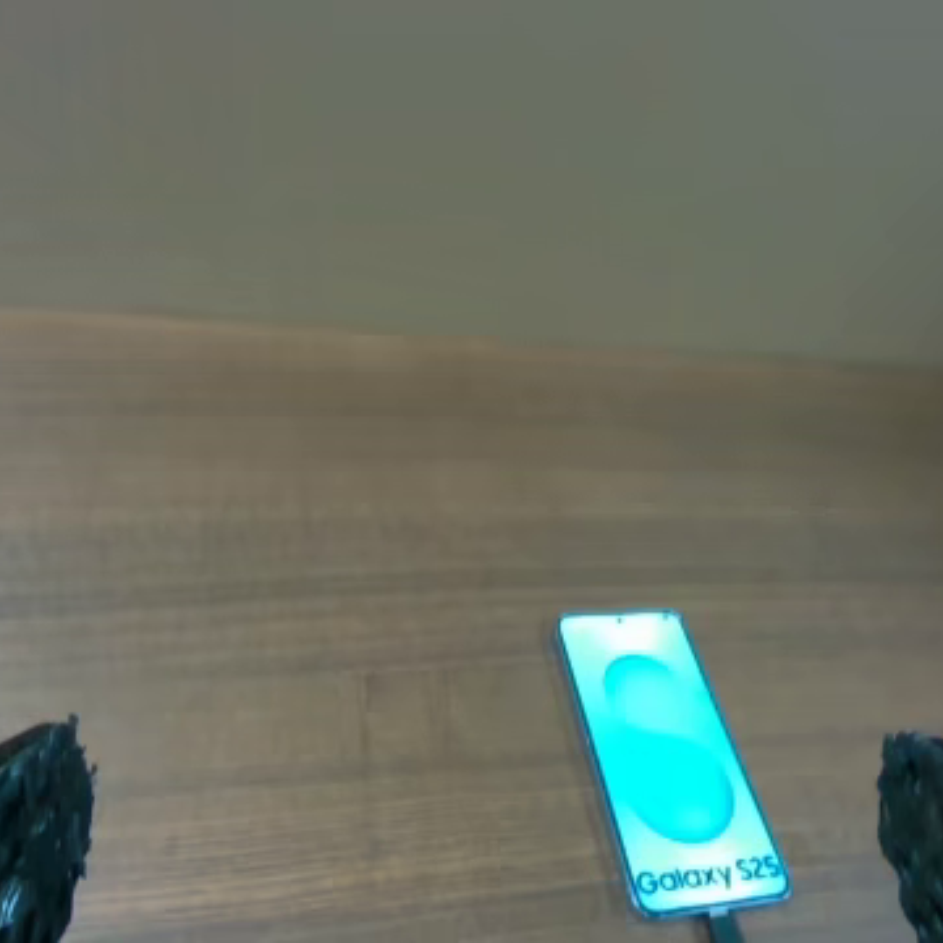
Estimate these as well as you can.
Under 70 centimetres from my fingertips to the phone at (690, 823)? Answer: Yes.
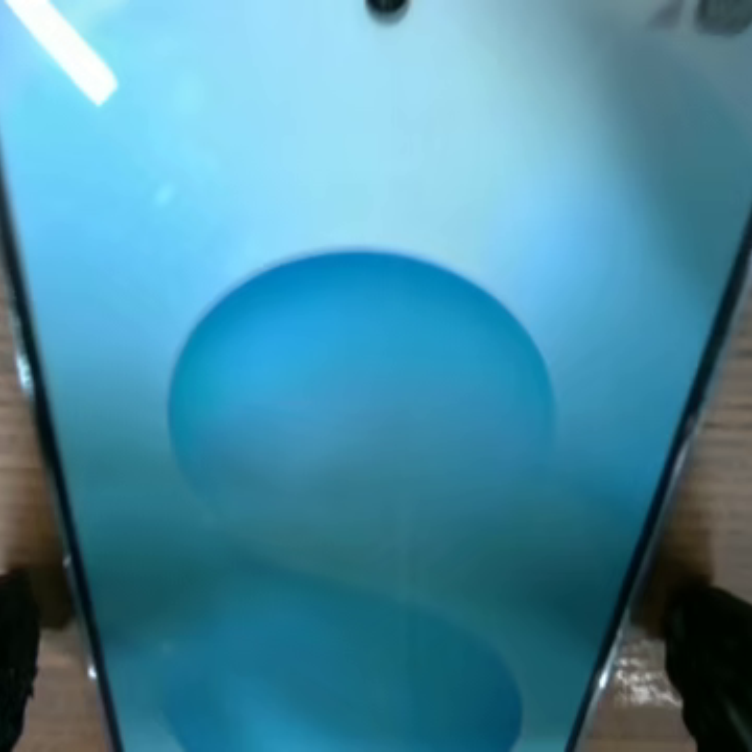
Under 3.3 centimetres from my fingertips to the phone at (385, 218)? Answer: No.
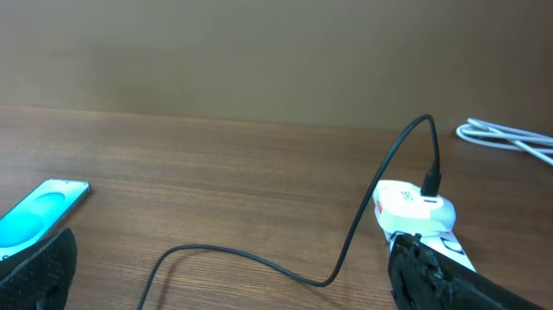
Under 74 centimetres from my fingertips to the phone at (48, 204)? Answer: Yes.
